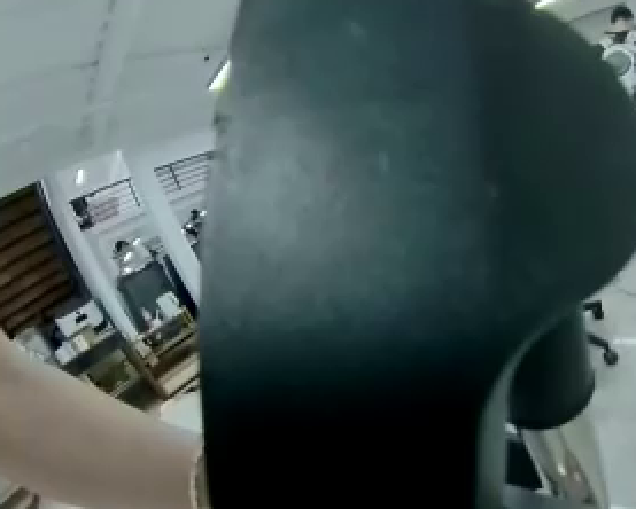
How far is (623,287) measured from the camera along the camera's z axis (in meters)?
1.419

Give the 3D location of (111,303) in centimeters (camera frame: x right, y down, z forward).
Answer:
(-230.0, 48.2, 374.9)

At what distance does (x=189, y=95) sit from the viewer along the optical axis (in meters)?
3.861

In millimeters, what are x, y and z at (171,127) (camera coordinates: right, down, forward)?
(-1869, -1594, 4367)

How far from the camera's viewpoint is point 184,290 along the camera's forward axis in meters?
4.049

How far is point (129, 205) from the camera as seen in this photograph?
187.25 inches

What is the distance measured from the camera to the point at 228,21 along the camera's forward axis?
9.486ft

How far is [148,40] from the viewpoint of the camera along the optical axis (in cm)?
266.7

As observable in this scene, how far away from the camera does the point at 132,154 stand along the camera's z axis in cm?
388.1

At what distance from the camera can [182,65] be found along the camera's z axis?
10.687 ft

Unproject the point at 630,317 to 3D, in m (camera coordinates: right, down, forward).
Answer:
(1.458, 0.266, 1.193)

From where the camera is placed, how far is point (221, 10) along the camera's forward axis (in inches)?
105.86

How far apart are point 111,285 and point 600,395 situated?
4.410m
